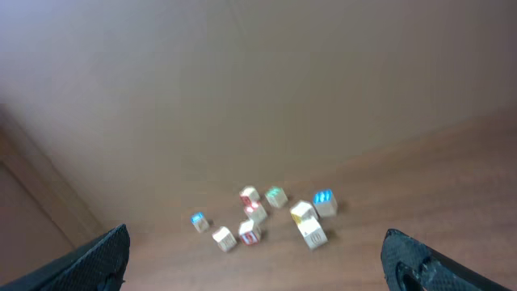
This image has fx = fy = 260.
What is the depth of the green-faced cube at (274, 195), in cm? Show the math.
Real span ≈ 4.3 cm
Edges: (269, 190), (283, 204)
Span in the image = sqrt((283 - 269)^2 + (204 - 190)^2) = 20 px
Distance from the camera = focal length * real span / span in the image = 260 * 4.3 / 20 = 55.9 cm
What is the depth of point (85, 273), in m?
0.070
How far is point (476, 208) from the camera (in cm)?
32.5
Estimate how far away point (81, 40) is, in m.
0.669
